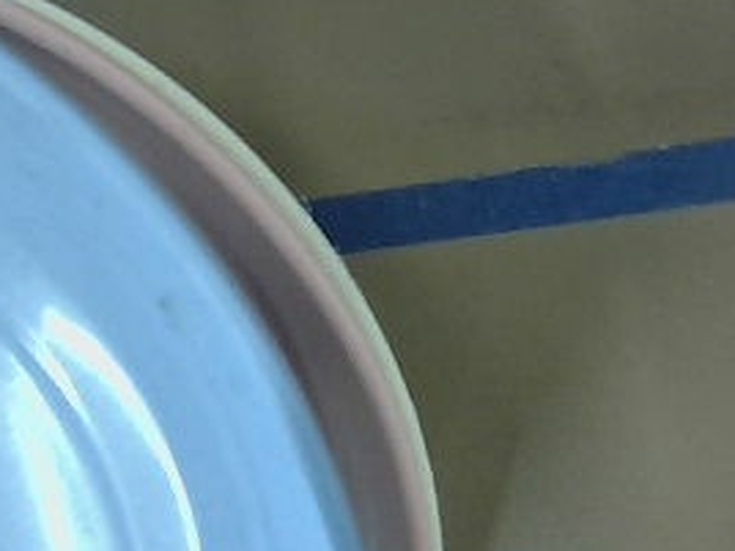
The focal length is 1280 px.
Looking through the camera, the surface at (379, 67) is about 0.20 m away.
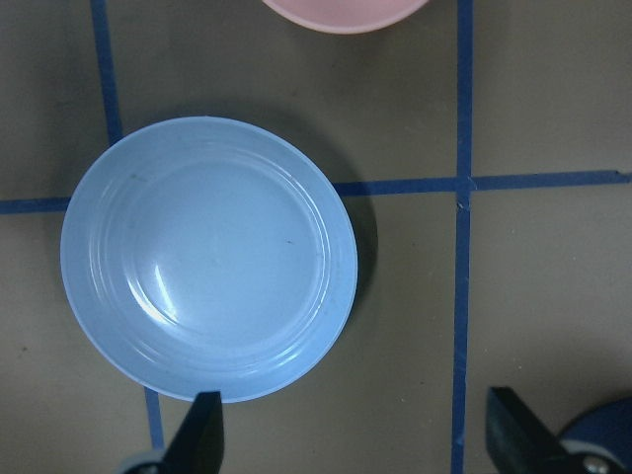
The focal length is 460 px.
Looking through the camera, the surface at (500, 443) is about 0.14 m away.
